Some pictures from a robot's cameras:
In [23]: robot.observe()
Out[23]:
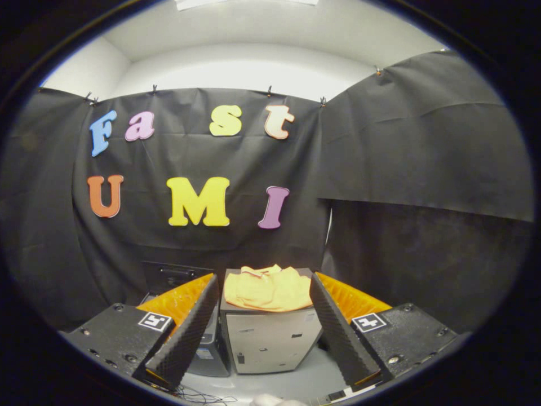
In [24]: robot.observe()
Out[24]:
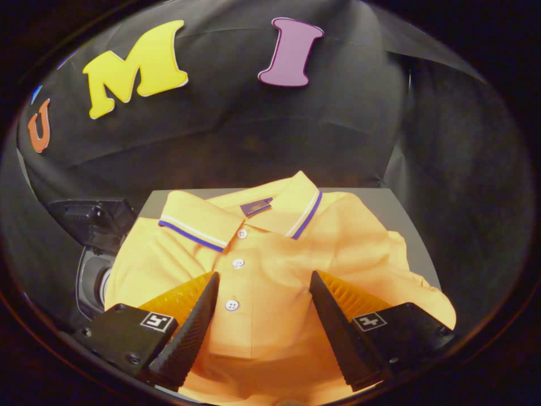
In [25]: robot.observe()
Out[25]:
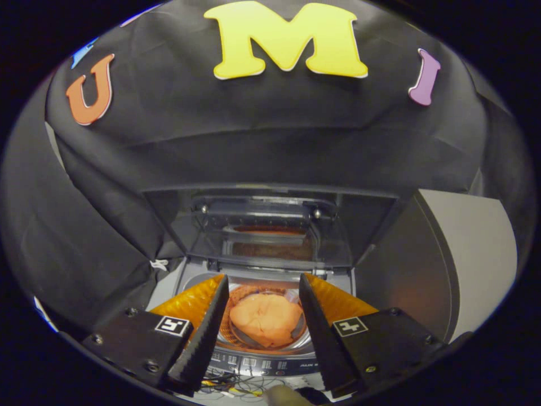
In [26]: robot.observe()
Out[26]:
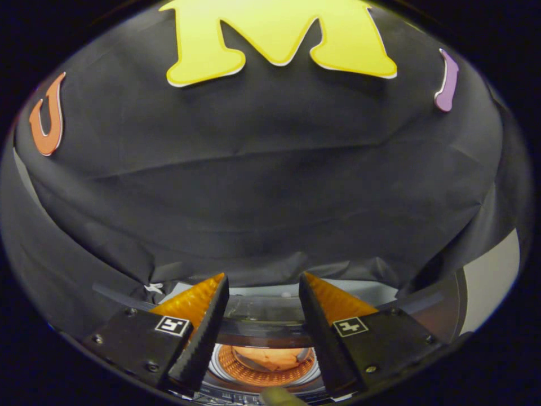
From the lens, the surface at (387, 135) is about 0.304 m away.
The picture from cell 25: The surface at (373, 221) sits 0.225 m from the camera.
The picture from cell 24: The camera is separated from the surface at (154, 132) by 0.433 m.
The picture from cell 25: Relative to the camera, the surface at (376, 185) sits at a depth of 0.606 m.
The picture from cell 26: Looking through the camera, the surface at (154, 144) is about 0.288 m away.
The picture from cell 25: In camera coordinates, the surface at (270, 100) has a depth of 0.378 m.
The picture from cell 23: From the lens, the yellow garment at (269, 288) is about 0.543 m away.
